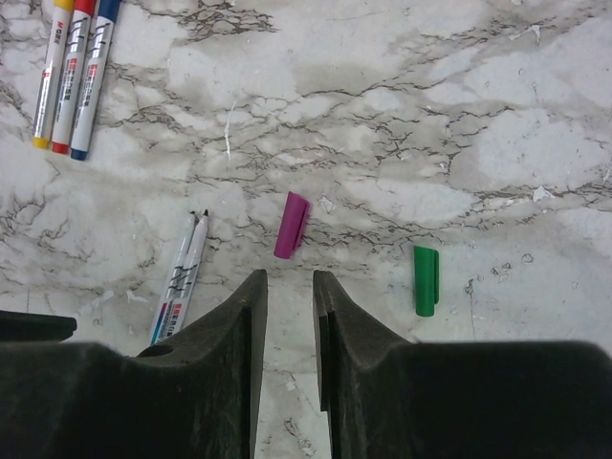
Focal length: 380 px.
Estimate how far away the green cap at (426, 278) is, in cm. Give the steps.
Actual span ≈ 4.0 cm
Edges: (426, 248), (426, 316)
Apparent span = 316 − 248 = 68 px
Distance = focal length × actual span / apparent span = 380 × 4.0 / 68 = 22.4 cm
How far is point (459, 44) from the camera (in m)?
0.21
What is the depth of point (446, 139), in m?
0.22
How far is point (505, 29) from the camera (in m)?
0.21
